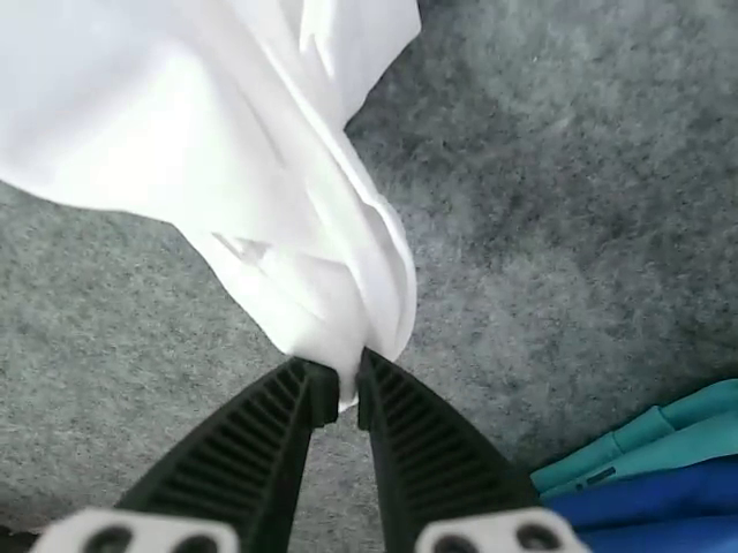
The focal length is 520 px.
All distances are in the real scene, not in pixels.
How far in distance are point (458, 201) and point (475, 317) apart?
4.7 cm

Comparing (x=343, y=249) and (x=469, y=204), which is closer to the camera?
(x=343, y=249)

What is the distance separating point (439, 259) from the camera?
185 mm

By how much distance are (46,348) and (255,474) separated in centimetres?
16.4

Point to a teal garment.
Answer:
(645, 445)

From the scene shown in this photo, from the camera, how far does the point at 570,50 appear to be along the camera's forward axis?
5.97 inches

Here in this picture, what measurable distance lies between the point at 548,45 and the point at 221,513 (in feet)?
0.48

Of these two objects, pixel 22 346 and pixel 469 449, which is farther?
pixel 22 346

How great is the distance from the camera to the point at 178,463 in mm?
88

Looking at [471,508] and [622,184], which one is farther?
[622,184]

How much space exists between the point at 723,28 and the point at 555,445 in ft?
0.54

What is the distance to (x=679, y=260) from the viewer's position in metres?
0.18

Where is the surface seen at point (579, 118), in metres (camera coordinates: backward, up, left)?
(-0.160, 0.047, -0.065)

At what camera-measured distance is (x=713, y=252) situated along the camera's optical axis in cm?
17.8

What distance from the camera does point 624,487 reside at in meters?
0.18

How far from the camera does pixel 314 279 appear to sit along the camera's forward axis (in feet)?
0.45

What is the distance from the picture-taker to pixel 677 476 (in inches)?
6.92

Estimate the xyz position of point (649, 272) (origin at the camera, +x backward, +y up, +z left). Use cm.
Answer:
(-18.3, 0.0, -9.9)
